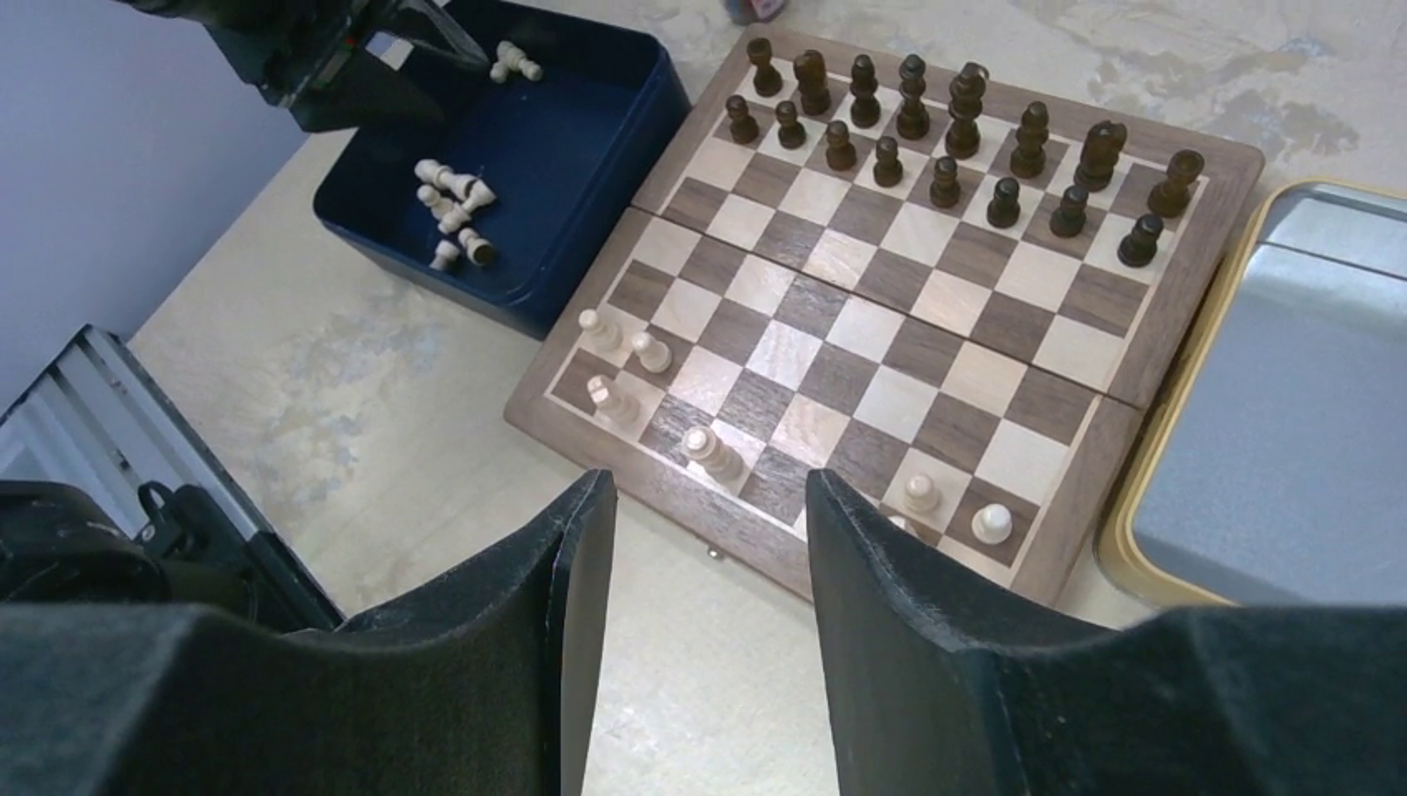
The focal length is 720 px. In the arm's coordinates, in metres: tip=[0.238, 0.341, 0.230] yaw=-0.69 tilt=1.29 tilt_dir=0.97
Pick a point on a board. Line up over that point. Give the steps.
Board: pixel (906, 340)
Going straight down, the gripper lands at: (843, 603)
Error right in the image ~ 0.043 m
Error up in the image ~ 0.119 m
Image right, in the arm's axes = (cos(yaw), sin(yaw)) = (cos(-0.69), sin(-0.69)) = (0.771, -0.637)
Image up, in the arm's axes = (-sin(yaw), cos(yaw)) = (0.637, 0.771)
Move = error right * image right + error up * image up = 0.043 * (0.771, -0.637) + 0.119 * (0.637, 0.771) = (0.109, 0.064) m
Goal = tip + move = (0.238, 0.341) + (0.109, 0.064) = (0.347, 0.405) m
Distance to move = sqrt(0.109**2 + 0.064**2) = 0.126 m
Lined up to begin with (within 0.02 m)? 0.126 >= 0.02, so no
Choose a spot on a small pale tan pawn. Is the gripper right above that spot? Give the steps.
Small pale tan pawn: pixel (618, 405)
Going straight down, the gripper lands at: (843, 603)
Error right in the image ~ -0.098 m
Error up in the image ~ 0.093 m
Image right, in the arm's axes = (cos(yaw), sin(yaw)) = (cos(-0.69), sin(-0.69)) = (0.771, -0.637)
Image up, in the arm's axes = (-sin(yaw), cos(yaw)) = (0.637, 0.771)
Move = error right * image right + error up * image up = -0.098 * (0.771, -0.637) + 0.093 * (0.637, 0.771) = (-0.016, 0.134) m
Goal = tip + move = (0.238, 0.341) + (-0.016, 0.134) = (0.222, 0.475) m
Distance to move = sqrt((-0.016)**2 + 0.134**2) = 0.135 m
Lined up (within 0.02 m)? 0.135 >= 0.02, so no
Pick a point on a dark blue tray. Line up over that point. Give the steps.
Dark blue tray: pixel (564, 136)
Going straight down, the gripper lands at: (843, 603)
Error right in the image ~ -0.162 m
Error up in the image ~ 0.308 m
Image right, in the arm's axes = (cos(yaw), sin(yaw)) = (cos(-0.69), sin(-0.69)) = (0.771, -0.637)
Image up, in the arm's axes = (-sin(yaw), cos(yaw)) = (0.637, 0.771)
Move = error right * image right + error up * image up = -0.162 * (0.771, -0.637) + 0.308 * (0.637, 0.771) = (0.071, 0.341) m
Goal = tip + move = (0.238, 0.341) + (0.071, 0.341) = (0.309, 0.682) m
Distance to move = sqrt(0.071**2 + 0.341**2) = 0.348 m
Lined up to begin with (within 0.02 m)? 0.348 >= 0.02, so no
